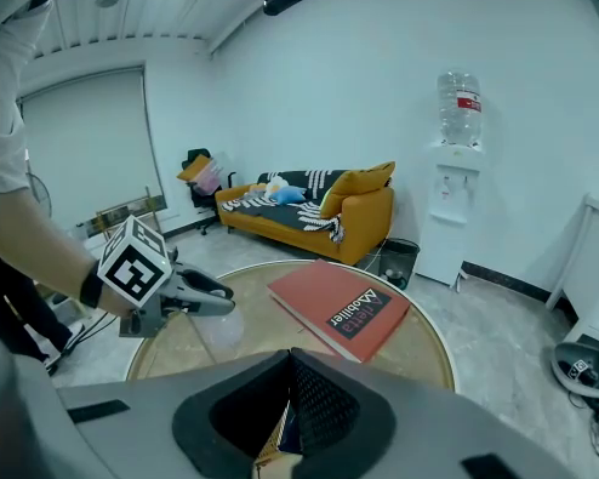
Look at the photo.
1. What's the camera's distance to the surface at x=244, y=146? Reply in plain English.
Roughly 2.33 m from the viewpoint.
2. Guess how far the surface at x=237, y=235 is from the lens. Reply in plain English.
Its depth is about 1.98 m.
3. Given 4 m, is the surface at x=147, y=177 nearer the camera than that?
yes
